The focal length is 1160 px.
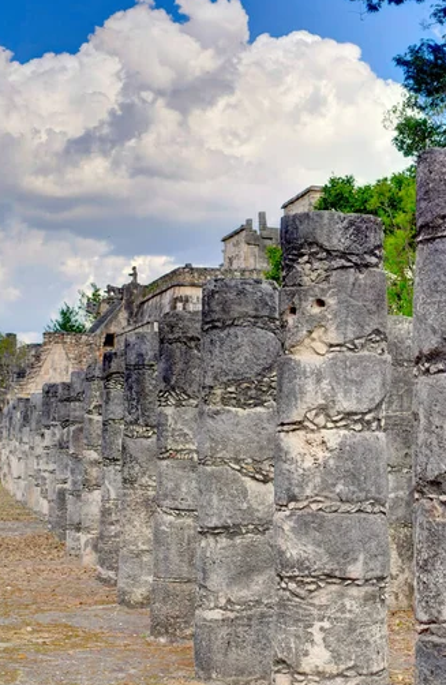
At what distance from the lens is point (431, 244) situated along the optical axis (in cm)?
503

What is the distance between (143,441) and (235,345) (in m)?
3.54

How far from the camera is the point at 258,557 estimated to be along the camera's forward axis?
866 cm

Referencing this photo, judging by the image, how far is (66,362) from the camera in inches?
1451

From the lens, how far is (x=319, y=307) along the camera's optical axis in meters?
7.00

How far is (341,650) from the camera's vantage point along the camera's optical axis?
6.63 metres

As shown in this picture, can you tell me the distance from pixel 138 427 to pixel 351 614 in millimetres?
5654

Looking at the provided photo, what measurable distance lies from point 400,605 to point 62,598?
144 inches

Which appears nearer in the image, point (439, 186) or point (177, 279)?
point (439, 186)

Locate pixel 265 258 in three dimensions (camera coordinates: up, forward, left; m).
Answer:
(3.32, 46.11, -1.67)

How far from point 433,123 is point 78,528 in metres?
11.7

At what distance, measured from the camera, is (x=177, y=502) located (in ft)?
33.6

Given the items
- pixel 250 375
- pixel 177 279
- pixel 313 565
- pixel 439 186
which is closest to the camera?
pixel 439 186

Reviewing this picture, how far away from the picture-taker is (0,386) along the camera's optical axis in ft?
217

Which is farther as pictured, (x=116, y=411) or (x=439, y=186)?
(x=116, y=411)

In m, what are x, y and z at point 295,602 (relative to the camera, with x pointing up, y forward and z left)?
(-1.51, 6.76, -0.42)

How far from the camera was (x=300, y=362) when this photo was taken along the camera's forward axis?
697cm

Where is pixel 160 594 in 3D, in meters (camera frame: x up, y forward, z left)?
(-2.19, 10.11, 0.55)

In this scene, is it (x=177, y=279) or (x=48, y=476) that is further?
(x=177, y=279)

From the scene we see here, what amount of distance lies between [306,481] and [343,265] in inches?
51.5

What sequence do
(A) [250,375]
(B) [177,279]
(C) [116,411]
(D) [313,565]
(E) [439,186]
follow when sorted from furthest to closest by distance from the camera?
(B) [177,279] > (C) [116,411] > (A) [250,375] > (D) [313,565] > (E) [439,186]

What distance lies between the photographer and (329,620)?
667cm

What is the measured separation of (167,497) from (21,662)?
6.44ft
